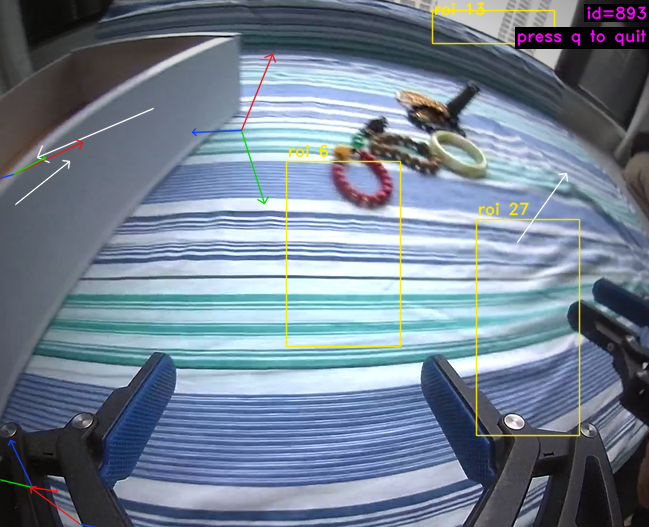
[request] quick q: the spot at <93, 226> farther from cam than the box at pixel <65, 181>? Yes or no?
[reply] yes
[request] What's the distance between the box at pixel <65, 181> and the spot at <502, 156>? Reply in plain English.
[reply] Looks like 18.9 inches.
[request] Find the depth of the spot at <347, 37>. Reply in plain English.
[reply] 19.8 inches or so.
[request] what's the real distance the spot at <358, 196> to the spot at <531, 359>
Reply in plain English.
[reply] I get 7.5 inches.
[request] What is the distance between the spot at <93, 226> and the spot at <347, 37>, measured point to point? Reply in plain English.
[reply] Somewhere around 23.5 inches.
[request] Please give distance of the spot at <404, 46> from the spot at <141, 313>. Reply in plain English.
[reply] The distance is about 27.0 inches.
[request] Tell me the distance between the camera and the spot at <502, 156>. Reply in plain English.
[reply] Looks like 14.2 inches.
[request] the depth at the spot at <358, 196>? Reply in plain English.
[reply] Its depth is about 9.7 inches.
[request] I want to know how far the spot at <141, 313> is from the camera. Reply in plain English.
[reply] Somewhere near 6.4 inches.
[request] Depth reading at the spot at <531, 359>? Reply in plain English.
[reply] Close to 7.3 inches.
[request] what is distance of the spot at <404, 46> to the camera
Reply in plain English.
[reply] It's roughly 20.6 inches from the lens.
